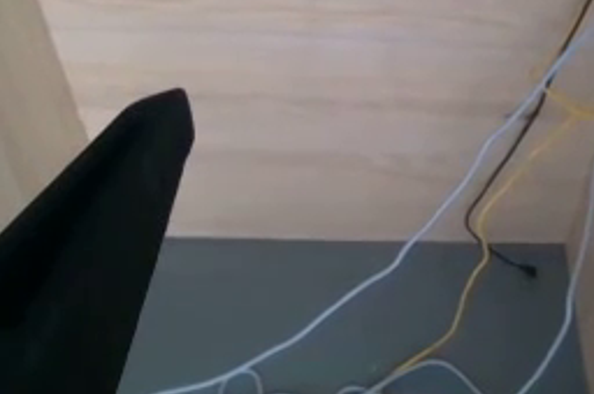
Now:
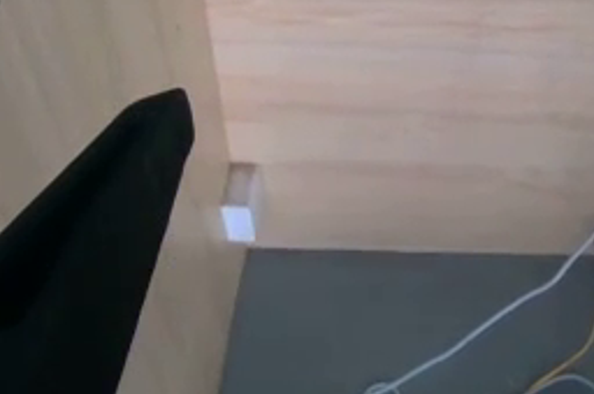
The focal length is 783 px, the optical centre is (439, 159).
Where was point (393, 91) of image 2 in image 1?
[240, 76]
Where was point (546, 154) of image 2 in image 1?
[406, 139]
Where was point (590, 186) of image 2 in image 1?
[457, 172]
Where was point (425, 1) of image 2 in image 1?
out of view
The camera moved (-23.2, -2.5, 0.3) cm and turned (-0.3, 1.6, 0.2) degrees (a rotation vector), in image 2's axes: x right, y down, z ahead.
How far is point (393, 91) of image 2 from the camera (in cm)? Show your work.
Match in image 1: (240, 76)
Lens distortion: small
Corrected for the turn = (240, 76) rotated by (0.3, -1.6, -0.2) degrees = (216, 72)
Disparity in x = 216 - 393 = -177 px
Pixels from centre = 216 - 439 = -223 px
Depth = (focal length × move right - pixels from centre × move ahead) / disparity = (783 × (-23.2) - (-223) × 0.3) / (-177) = (-18165.6 - (-66.9)) / (-177) = -18098.7 / (-177) = 102.3 cm
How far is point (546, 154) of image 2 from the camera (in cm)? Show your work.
Match in image 1: (406, 139)
Lens distortion: small
Corrected for the turn = (406, 139) rotated by (0.3, -1.6, -0.2) degrees = (384, 135)
Disparity in x = 384 - 546 = -162 px
Pixels from centre = 384 - 439 = -55 px
Depth = (focal length × move right - pixels from centre × move ahead) / disparity = (783 × (-23.2) - (-55) × 0.3) / (-162) = (-18165.6 - (-16.5)) / (-162) = -18149.1 / (-162) = 112.0 cm
